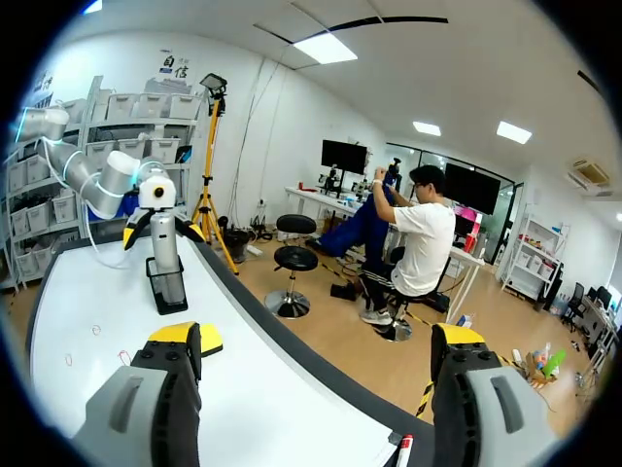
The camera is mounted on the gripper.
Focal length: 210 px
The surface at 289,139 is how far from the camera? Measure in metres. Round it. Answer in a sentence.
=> In camera coordinates, the surface at 289,139 has a depth of 3.00 metres.
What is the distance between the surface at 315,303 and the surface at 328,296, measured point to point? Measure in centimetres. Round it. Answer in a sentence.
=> Taking depth into account, the surface at 315,303 and the surface at 328,296 are 18 centimetres apart.
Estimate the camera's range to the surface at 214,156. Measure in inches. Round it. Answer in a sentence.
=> From the viewpoint of this photo, the surface at 214,156 is 88 inches away.
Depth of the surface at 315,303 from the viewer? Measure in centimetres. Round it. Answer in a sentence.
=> The surface at 315,303 has a depth from the camera of 172 centimetres.
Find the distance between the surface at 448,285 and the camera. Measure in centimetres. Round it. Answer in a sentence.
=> The camera is separated from the surface at 448,285 by 250 centimetres.
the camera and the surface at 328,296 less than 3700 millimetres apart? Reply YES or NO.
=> YES
